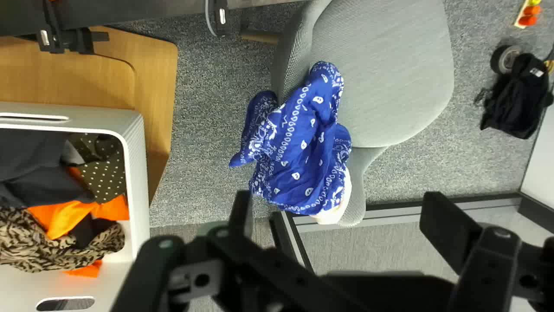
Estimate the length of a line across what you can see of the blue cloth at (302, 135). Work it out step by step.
Physical span ≈ 21.4 cm
Edges: (244, 126), (351, 144)
Apparent span = √((351 - 244)² + (144 - 126)²) = 109 px
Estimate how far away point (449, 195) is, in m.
1.564
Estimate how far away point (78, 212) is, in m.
0.595
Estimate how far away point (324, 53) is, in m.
0.799
